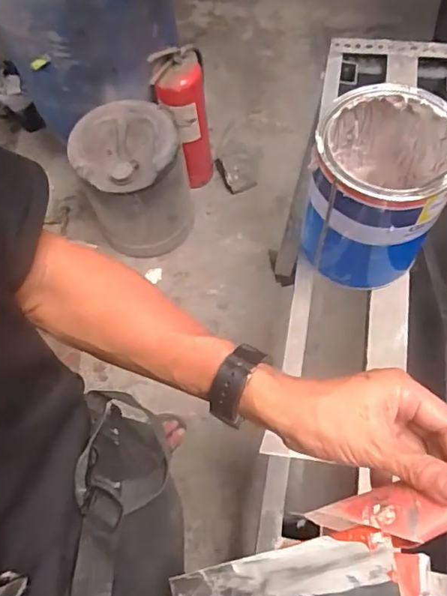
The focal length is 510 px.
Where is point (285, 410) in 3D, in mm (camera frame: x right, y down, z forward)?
(42, 76, 347)

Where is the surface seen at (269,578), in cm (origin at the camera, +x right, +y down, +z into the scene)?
(3.0, 18.0, 32.7)

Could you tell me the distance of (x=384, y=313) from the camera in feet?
2.29

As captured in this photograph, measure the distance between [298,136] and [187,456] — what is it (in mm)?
1242

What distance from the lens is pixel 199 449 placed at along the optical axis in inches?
56.09

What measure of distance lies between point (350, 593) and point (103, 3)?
143.7 centimetres

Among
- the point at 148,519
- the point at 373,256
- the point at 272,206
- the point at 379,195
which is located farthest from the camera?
the point at 272,206

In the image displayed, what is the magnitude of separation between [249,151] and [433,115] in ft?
4.48

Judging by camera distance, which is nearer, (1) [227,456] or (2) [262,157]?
(1) [227,456]

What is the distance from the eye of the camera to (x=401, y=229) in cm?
57.3

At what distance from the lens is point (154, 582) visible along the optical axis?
0.38m

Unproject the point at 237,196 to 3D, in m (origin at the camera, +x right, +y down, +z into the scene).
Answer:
(0.050, -0.368, 1.856)

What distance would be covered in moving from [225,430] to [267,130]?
1218 millimetres

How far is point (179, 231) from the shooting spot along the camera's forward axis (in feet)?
5.66

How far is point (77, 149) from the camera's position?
4.590ft

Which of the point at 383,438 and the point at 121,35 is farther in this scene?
the point at 121,35

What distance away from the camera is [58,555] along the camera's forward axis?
0.973 feet

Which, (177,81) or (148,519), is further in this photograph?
(177,81)

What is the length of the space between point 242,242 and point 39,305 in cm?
138.2

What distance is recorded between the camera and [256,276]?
5.464 feet

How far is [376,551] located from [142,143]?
1334mm

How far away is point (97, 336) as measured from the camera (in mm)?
391

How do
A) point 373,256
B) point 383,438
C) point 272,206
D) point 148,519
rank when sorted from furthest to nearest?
point 272,206 > point 373,256 > point 148,519 > point 383,438
